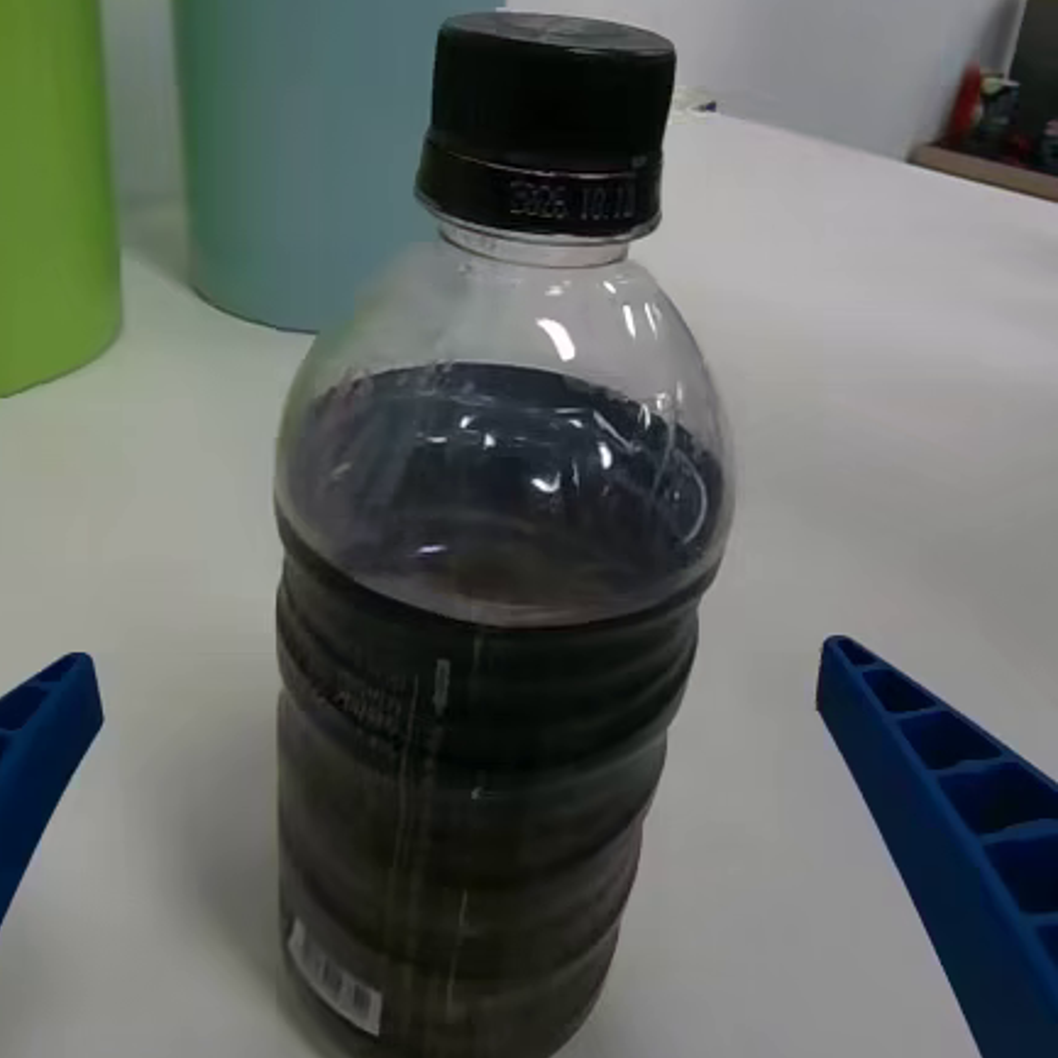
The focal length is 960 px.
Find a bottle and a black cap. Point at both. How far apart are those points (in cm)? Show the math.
Bottle: pixel (502, 531), depth: about 11.9 cm
Black cap: pixel (533, 123), depth: about 10.8 cm
Difference across the image: about 4.8 cm
Depth difference = 11.9 - 10.8 = 1.1 cm
Straight-line distance = sqrt(difference across the image^2 + depth difference^2) = sqrt(4.8^2 + 1.1^2) = 4.9 cm
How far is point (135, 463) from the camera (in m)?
0.350
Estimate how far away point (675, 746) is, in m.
0.253
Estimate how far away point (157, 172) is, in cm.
57.8
